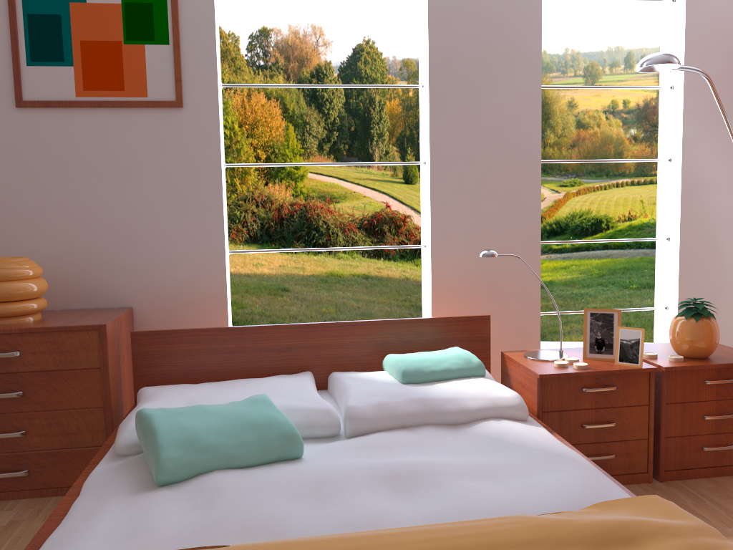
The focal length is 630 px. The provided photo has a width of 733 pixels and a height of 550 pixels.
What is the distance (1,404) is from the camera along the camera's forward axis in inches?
88.0

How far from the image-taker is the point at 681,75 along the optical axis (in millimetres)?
2915

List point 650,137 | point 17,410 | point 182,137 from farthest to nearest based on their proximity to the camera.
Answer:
1. point 650,137
2. point 182,137
3. point 17,410

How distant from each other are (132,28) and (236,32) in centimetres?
215

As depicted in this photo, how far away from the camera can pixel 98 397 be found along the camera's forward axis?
7.48 feet

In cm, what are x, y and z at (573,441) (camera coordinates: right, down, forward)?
(73, 59, 224)

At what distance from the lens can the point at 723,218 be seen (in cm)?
299

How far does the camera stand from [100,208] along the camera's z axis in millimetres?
2606

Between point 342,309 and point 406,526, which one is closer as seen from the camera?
point 406,526

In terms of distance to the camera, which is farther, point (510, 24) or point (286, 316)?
point (286, 316)

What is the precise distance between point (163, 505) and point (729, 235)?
2764mm

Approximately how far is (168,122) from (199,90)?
0.18 meters

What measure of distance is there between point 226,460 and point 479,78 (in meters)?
1.94

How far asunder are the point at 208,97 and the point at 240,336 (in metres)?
1.00

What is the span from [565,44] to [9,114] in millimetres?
3768

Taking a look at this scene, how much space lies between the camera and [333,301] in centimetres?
489

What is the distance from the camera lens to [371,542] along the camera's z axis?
1253mm

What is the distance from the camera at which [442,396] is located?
2085 millimetres

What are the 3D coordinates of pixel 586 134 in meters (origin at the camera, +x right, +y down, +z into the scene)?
(1.64, -1.04, 4.74)

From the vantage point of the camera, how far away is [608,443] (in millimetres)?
2256

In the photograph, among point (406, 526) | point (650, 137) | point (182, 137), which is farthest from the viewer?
point (650, 137)

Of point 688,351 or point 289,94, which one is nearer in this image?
point 688,351

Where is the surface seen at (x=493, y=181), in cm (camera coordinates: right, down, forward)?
(57, -42, 282)
